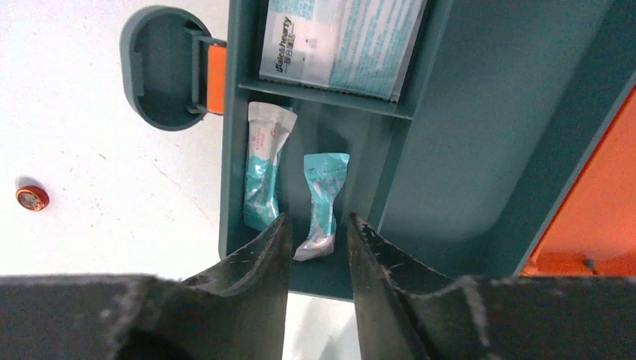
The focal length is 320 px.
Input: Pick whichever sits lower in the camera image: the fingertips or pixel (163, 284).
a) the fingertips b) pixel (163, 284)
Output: b
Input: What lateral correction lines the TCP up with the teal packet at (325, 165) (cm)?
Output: Right: 0.3 cm
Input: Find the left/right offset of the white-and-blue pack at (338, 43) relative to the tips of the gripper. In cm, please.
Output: Right: 0.8 cm
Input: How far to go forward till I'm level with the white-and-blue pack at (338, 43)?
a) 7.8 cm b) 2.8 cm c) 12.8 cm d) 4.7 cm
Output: d
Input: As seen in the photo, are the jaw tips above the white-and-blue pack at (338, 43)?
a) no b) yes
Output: a
